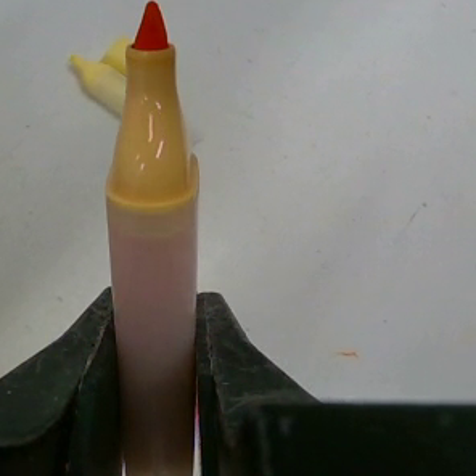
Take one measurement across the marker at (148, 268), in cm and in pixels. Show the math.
Real size ≈ 1.4 cm
Edge pixels: (111, 268), (195, 270)
Size in pixels = √((195 − 111)² + (270 − 268)²) = 84 px
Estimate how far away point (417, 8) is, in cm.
49.7
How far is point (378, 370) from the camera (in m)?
0.371
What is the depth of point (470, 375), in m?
0.376
